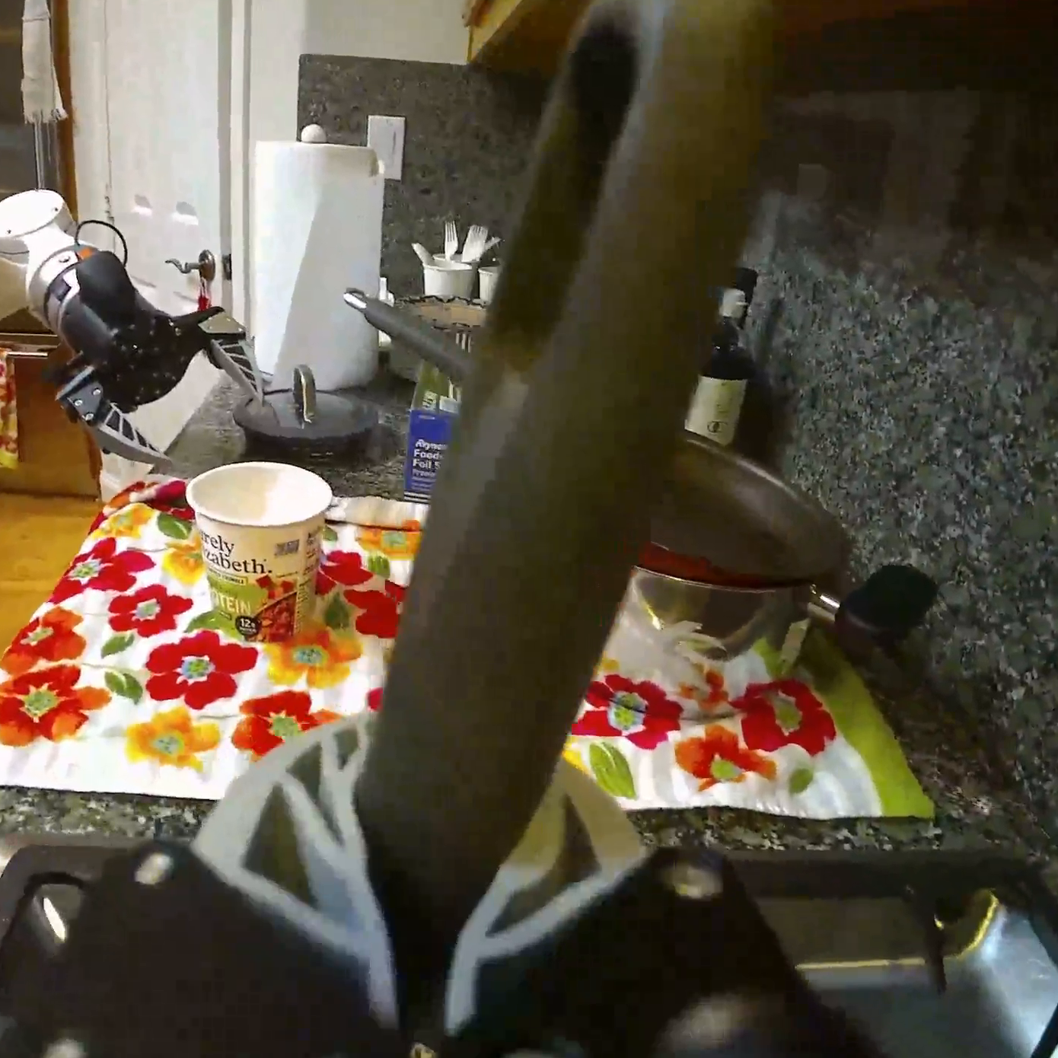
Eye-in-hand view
est. length of the cup at (259,600)	12.1 centimeters.
the cup at (259,600) span across	7.4 centimeters.
the cup at (259,600) depth (from camera)	46.0 centimeters.
